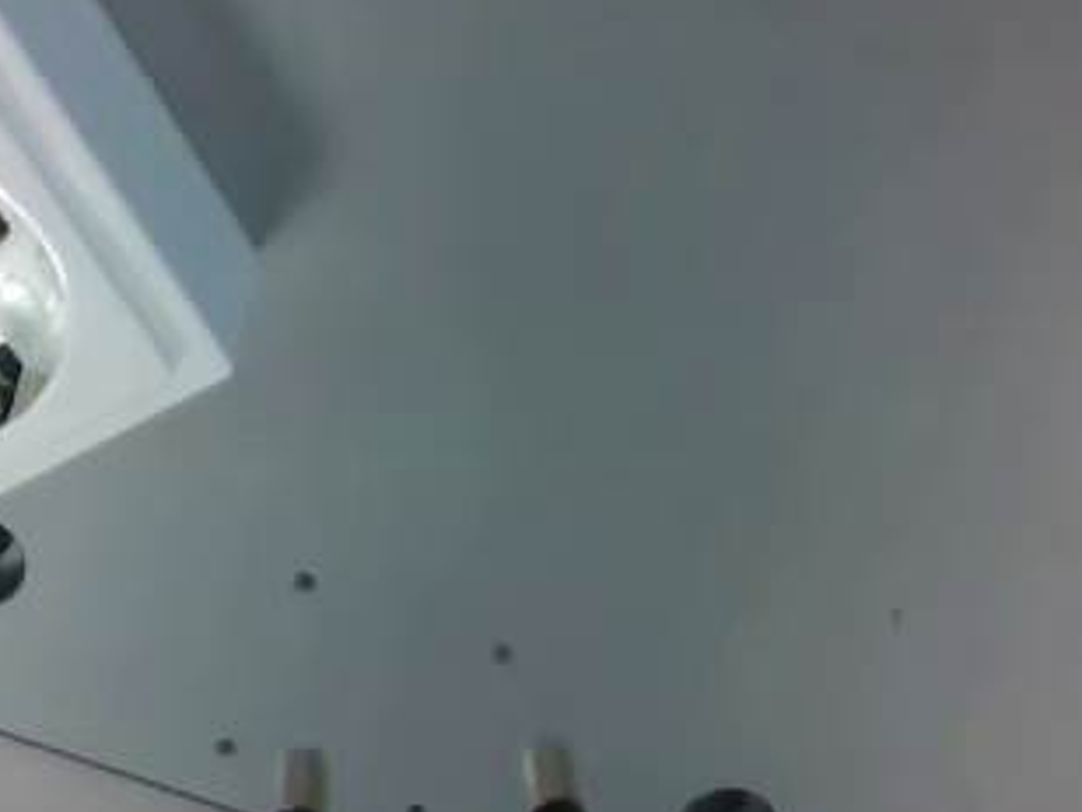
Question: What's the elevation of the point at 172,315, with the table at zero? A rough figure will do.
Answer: About 5 centimetres

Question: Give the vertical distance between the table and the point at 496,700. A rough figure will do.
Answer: About 0 centimetres

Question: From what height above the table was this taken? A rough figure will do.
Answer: About 30 centimetres

